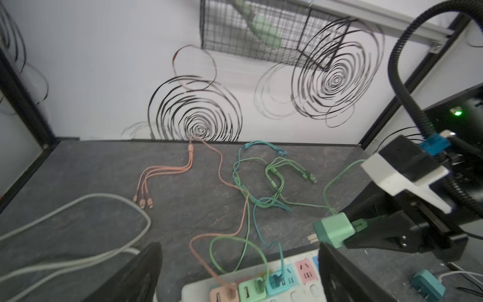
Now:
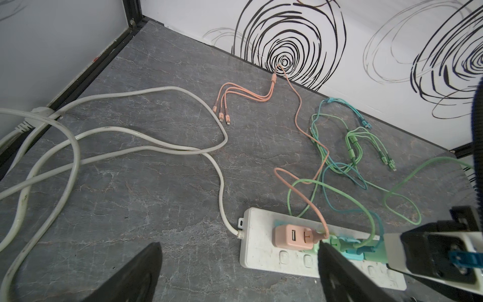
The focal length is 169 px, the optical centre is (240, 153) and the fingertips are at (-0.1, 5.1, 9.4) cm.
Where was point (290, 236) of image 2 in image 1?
[215, 301]
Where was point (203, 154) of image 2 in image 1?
[124, 251]
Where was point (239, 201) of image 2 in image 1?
[170, 284]
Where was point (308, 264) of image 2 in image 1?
out of view
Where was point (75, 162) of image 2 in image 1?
out of view
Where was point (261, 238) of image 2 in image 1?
out of view
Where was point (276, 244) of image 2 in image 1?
out of view
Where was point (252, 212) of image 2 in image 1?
[185, 290]
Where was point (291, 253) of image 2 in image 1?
out of view
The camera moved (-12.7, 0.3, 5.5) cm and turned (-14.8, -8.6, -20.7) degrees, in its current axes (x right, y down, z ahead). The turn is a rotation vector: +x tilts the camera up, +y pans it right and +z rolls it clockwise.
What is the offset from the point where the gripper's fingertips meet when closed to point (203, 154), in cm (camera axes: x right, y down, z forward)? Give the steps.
Match in image 1: (124, 251)
Lens distortion: small
Corrected for the turn = (124, 251) rotated by (14.8, 8.6, 20.7) degrees = (149, 160)
Shift in x = 149 - 203 = -54 px
Pixels from centre = 149 - 240 = -91 px
Depth = (focal length * move right - pixels from centre * move ahead) / shift = (169 * (-12.7) - (-91) * 5.5) / (-54) = (-2146.3 - (-500.5)) / (-54) = -1645.8 / (-54) = 30.5 cm
Right of the camera = (x - centre x) * depth / focal length = (203 - 240) * 30.5 / 169 = -6.7 cm
Down from the camera = (y - centre y) * depth / focal length = (154 - 153) * 30.5 / 169 = 0.2 cm
From the fingertips = (right, down, depth) - fingertips = (-6.7, 0.2, 30.5) - (-0.1, 5.1, 9.4) = (-6.6, -4.9, 21.1) cm
Between the fingers? no
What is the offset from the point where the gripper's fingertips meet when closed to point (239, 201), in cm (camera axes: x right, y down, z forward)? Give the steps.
Match in image 1: (170, 284)
Lens distortion: small
Corrected for the turn = (170, 284) rotated by (14.8, 8.6, 20.7) degrees = (178, 198)
Shift in x = 178 - 239 = -61 px
Pixels from centre = 178 - 240 = -62 px
Depth = (focal length * move right - pixels from centre * move ahead) / shift = (169 * (-12.7) - (-62) * 5.5) / (-61) = (-2146.3 - (-341)) / (-61) = -1805.3 / (-61) = 29.6 cm
Right of the camera ≈ -0.2 cm
Down from the camera ≈ 8.0 cm
From the fingertips = (right, down, depth) - fingertips = (-0.2, 8.0, 29.6) - (-0.1, 5.1, 9.4) = (-0.1, 2.9, 20.2) cm
Between the fingers? no
